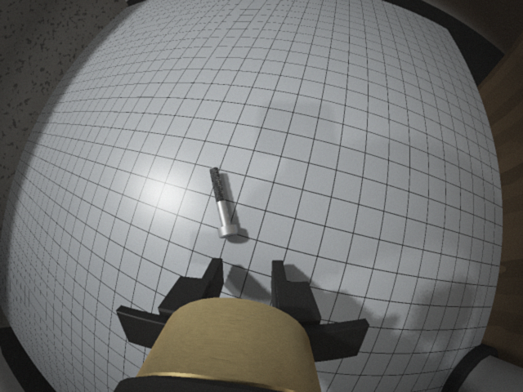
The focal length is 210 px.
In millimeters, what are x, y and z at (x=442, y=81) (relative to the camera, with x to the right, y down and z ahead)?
(254, -159, 183)

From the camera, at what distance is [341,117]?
0.179 metres

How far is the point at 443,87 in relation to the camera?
7.12 inches

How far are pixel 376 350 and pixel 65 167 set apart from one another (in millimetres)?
420

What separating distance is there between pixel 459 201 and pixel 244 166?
8.63 inches

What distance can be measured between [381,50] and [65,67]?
675 millimetres

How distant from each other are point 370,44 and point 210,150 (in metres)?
0.254

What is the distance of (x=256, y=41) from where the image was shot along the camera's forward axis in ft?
0.722

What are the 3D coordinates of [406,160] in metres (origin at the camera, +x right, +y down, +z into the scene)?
(0.136, -0.033, 0.163)

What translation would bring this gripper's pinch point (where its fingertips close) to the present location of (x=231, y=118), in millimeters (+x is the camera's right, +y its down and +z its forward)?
(-18, -130, 44)

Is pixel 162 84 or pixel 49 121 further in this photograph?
pixel 49 121

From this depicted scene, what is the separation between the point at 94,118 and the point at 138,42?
0.564 feet

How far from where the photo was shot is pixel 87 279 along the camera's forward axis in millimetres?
163

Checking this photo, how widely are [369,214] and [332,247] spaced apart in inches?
1.59

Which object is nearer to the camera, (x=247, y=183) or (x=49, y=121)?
(x=247, y=183)

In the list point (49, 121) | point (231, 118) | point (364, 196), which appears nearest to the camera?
point (364, 196)

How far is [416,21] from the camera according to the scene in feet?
0.744

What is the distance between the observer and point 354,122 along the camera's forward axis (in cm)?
17.7

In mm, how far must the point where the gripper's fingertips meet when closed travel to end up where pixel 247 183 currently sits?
70

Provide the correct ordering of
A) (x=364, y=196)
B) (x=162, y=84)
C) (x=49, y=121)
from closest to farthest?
(x=364, y=196) < (x=162, y=84) < (x=49, y=121)

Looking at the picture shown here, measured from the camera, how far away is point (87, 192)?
0.621 feet

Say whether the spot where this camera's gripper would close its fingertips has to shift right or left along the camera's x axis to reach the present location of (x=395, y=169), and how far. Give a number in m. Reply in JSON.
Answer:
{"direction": "right", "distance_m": 0.130}

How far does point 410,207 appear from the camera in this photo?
0.498 ft

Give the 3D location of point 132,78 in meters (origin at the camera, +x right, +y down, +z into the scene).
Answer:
(-0.186, -0.171, 0.231)

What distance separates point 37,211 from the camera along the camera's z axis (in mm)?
197

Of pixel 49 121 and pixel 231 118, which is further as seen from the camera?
pixel 49 121
